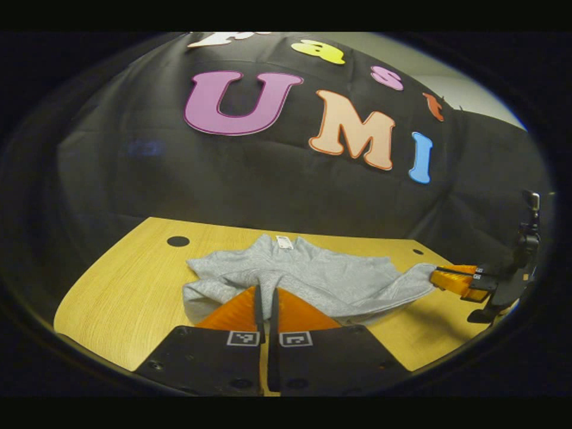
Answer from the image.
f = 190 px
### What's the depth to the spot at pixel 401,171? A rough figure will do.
62 cm

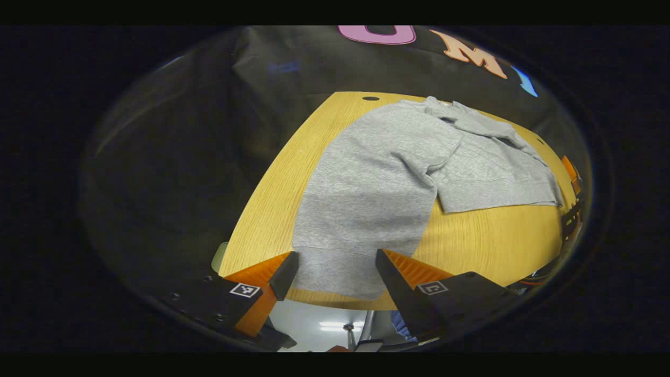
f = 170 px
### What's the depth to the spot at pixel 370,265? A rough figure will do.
13 cm

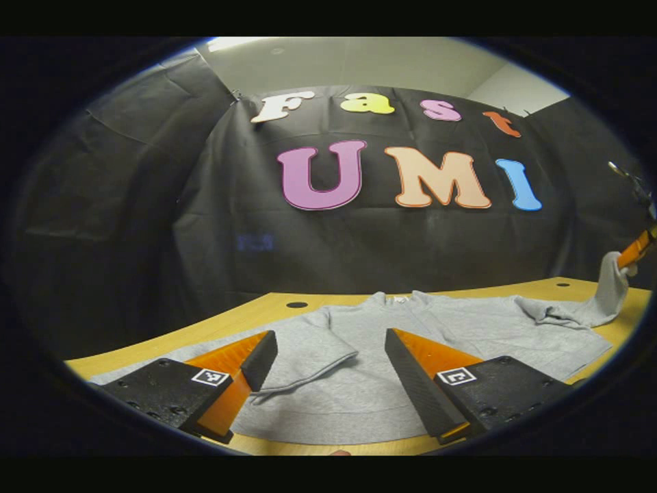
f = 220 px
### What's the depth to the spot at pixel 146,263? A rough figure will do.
51 cm

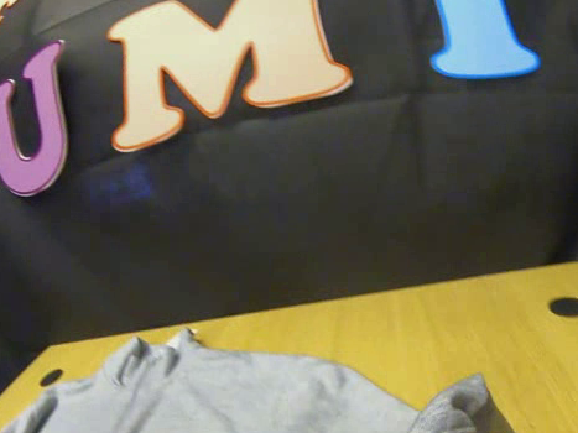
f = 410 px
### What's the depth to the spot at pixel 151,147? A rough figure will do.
61 cm

